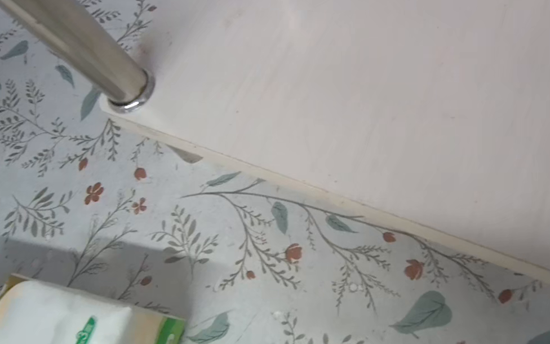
Depth estimate for pixel (385, 83), please.
19.6 centimeters

For pixel (295, 211) and pixel (18, 264), whose distance to the camera is larger?
Pixel (18, 264)

Depth reading at pixel (3, 201)?
37.1 centimeters

Give the depth of pixel (264, 171) relative to the camera.
20.6 centimeters

what is distance of pixel (358, 191) to the camera
17.6 centimeters

Checking: how far is pixel (183, 51) from my camera right now?
26.5 centimeters

